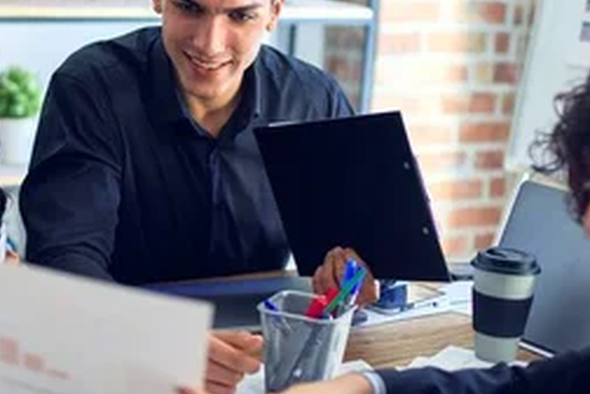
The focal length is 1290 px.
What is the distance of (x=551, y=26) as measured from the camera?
332cm

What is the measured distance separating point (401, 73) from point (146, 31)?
163cm

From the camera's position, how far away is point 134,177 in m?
2.12

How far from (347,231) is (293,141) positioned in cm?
14

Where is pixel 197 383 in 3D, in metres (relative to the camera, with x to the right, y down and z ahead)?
(-0.07, 0.14, 0.99)

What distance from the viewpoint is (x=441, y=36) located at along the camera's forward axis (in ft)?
12.5

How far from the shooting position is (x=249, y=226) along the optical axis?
7.17 ft

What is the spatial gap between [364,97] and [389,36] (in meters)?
0.22

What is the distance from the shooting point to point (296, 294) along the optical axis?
1499mm

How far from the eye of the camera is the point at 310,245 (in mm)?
1845

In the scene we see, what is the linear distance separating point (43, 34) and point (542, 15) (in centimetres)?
132

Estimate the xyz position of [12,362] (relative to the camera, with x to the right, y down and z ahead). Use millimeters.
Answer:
(-225, 132, 1013)

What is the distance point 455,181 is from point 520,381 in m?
2.60

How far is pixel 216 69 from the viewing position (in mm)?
2063

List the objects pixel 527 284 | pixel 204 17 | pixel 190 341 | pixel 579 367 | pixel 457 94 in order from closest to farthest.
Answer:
1. pixel 190 341
2. pixel 579 367
3. pixel 527 284
4. pixel 204 17
5. pixel 457 94

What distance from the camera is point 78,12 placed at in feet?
10.2

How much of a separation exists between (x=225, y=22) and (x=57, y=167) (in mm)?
351

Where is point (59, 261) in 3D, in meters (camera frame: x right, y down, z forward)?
(-0.33, 0.09, 1.79)

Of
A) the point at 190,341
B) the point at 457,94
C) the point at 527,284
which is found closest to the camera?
the point at 190,341

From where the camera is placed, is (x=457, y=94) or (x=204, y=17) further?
(x=457, y=94)

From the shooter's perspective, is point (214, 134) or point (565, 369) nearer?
point (565, 369)

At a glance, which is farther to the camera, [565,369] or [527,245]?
[527,245]

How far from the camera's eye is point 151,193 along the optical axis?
2.14 metres
